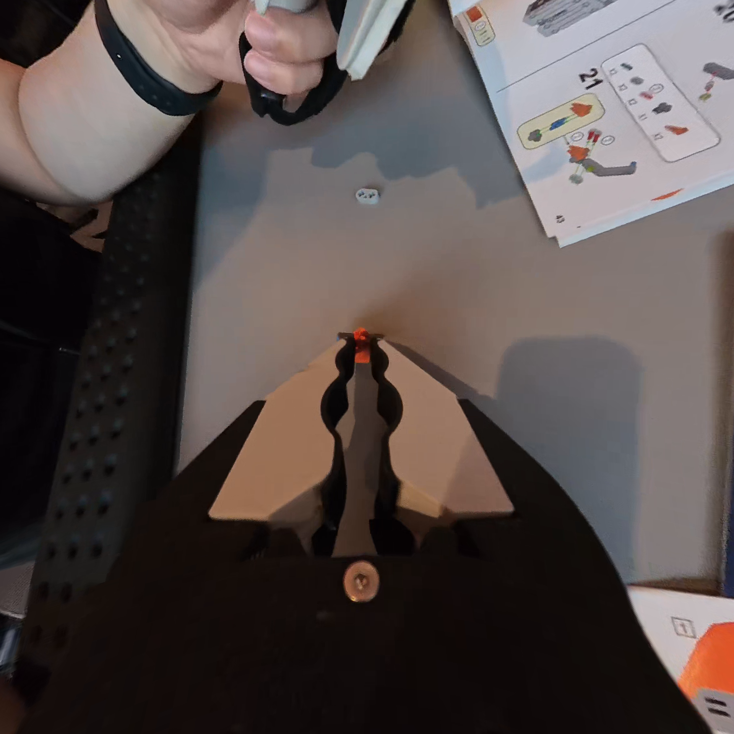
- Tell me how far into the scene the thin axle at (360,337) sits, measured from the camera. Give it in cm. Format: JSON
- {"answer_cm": 14.6}
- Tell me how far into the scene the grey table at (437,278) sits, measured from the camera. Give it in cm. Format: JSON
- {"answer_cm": 16.1}
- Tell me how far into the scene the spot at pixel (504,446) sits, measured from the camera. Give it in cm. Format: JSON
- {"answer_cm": 7.9}
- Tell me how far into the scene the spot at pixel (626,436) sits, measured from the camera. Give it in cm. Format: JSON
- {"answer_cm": 11.3}
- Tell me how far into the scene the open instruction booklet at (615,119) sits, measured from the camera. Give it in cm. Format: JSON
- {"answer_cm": 14.4}
